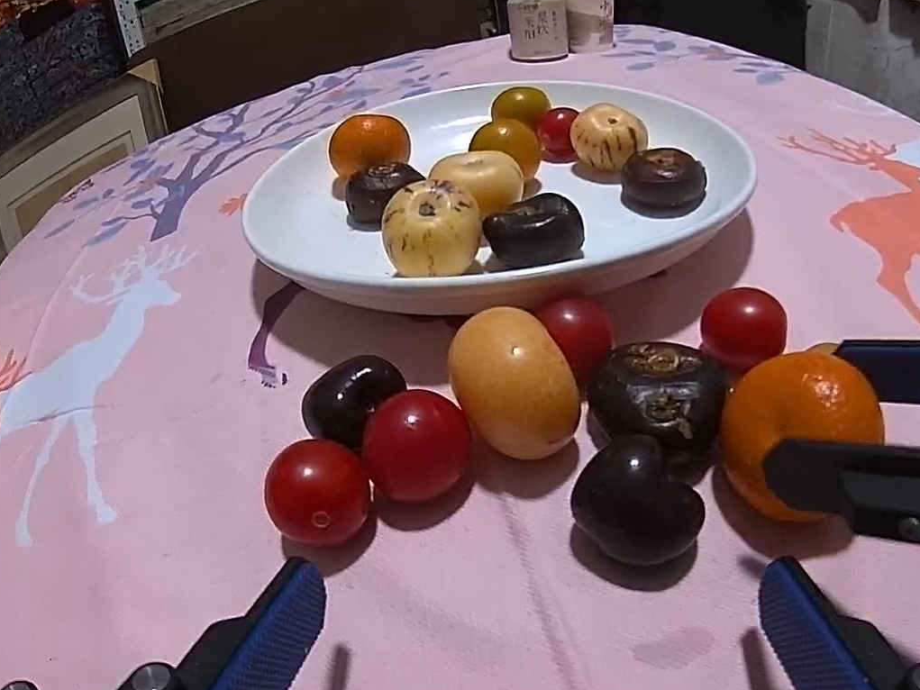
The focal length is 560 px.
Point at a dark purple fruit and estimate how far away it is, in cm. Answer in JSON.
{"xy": [370, 186], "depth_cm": 24.5}
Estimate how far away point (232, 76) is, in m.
1.027
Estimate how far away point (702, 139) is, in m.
0.279
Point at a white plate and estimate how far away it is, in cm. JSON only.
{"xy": [296, 223], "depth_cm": 25.4}
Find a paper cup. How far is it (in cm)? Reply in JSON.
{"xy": [591, 4], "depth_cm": 51.1}
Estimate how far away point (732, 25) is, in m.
1.281
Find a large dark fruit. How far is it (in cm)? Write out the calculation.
Location: (641, 516)
Endpoints: (596, 455), (675, 558)
Size in pixels = sqrt((675 - 596)^2 + (558 - 455)^2) = 130 px
Actual size ≈ 3.2 cm
Depth = focal length * actual size / size in pixels = 560 * 3.2 / 130 = 13.8 cm
